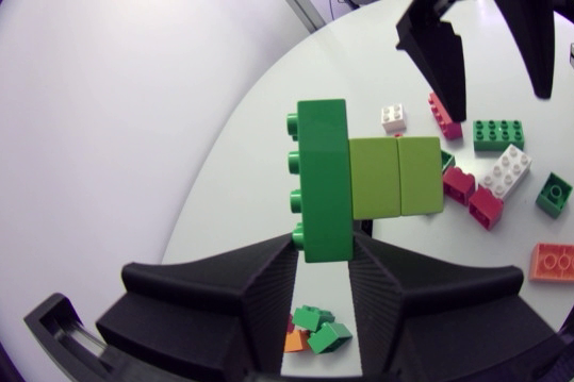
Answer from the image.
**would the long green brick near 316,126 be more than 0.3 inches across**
Yes.

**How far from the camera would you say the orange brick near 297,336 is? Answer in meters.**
0.205

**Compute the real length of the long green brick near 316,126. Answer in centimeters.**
7.0

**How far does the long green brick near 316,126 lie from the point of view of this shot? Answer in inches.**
3.9

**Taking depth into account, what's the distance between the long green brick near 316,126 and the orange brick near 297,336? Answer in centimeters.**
21.5

